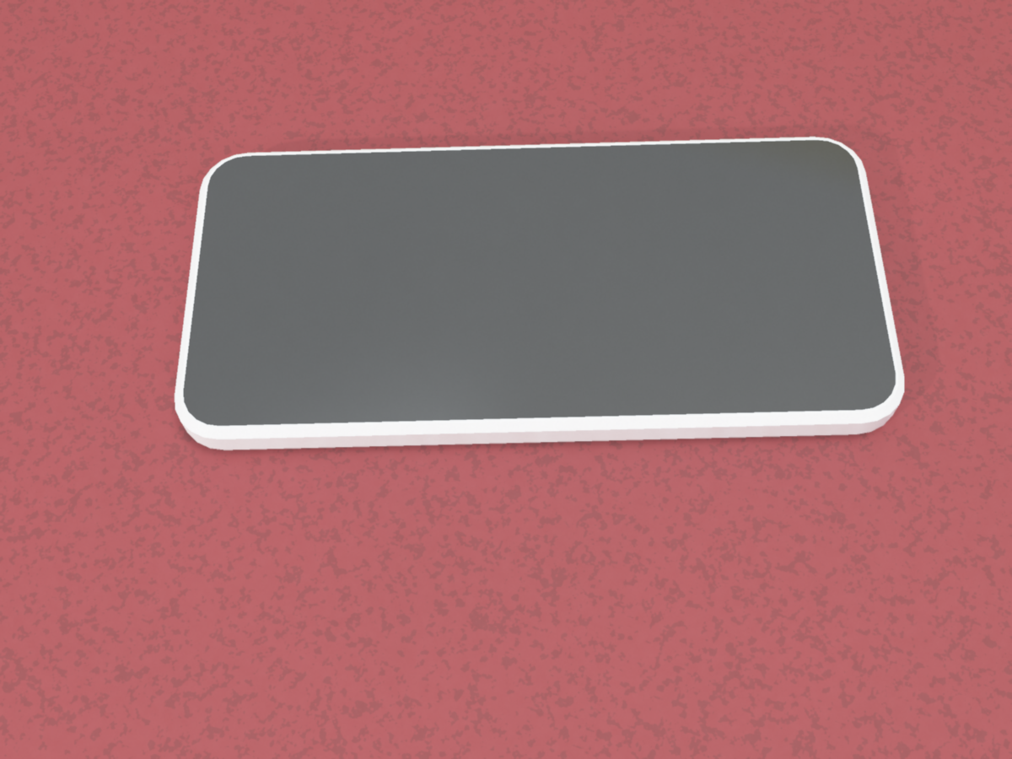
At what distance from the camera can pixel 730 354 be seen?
23.8 cm

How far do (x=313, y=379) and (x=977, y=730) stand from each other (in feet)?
0.448

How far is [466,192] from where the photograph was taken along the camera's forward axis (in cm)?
25.8

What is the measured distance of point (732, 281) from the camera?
0.807 feet

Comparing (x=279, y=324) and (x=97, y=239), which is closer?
(x=279, y=324)

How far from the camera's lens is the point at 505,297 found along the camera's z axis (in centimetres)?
24.6

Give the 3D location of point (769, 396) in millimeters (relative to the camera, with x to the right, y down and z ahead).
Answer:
(50, 3, 234)

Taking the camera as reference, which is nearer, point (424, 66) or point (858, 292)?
point (858, 292)

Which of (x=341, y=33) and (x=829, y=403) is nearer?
(x=829, y=403)

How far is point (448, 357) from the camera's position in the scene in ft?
0.786

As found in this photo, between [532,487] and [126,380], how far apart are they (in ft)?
0.282

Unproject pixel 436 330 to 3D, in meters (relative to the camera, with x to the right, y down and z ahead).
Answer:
(-0.014, -0.010, 0.243)

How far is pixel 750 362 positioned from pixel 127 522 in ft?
0.406

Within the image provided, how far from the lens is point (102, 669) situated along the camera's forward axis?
0.221m

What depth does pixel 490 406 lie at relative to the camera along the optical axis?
23.4cm

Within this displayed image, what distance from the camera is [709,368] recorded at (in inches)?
9.33

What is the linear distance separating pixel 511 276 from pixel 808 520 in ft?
0.248

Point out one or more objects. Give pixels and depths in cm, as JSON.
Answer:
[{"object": "phone", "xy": [536, 296], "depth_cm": 24.6}]
